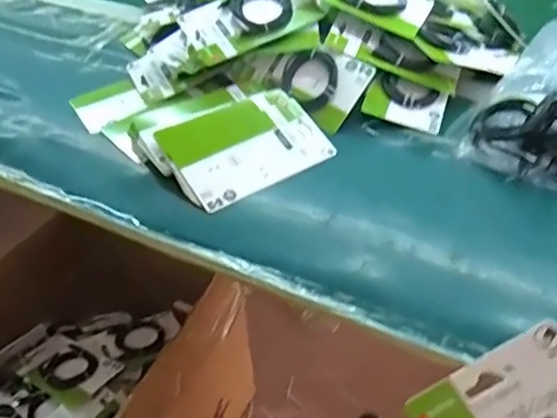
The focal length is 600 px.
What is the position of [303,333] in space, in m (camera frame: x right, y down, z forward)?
(0.060, 0.294, 1.415)

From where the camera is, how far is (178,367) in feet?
2.946

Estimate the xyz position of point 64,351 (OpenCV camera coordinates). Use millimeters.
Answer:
(-356, 237, 982)

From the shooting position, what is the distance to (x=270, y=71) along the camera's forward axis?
0.843 m

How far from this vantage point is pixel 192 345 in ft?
3.003

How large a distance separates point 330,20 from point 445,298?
45.3 cm

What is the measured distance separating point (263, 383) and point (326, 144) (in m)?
0.746

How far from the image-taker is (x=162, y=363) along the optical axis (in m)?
0.853

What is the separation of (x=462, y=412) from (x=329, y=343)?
1.067 meters

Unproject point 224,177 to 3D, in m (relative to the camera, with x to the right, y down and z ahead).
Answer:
(-0.064, -0.037, 0.703)

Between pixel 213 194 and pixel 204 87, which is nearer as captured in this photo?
pixel 213 194

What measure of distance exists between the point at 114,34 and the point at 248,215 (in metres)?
0.543

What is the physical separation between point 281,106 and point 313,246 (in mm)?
226

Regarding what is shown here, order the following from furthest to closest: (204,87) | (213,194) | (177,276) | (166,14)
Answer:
1. (177,276)
2. (166,14)
3. (204,87)
4. (213,194)

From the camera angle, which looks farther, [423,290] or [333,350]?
[333,350]

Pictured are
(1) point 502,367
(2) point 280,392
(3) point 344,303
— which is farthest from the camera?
(2) point 280,392

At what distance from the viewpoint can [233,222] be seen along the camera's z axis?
66.1 cm

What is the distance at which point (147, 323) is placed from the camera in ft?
3.476

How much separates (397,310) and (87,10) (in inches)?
34.38

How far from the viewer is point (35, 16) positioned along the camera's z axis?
42.86 inches

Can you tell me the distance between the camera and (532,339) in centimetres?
34.9

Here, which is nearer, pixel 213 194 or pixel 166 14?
pixel 213 194

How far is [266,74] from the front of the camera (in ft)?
2.774
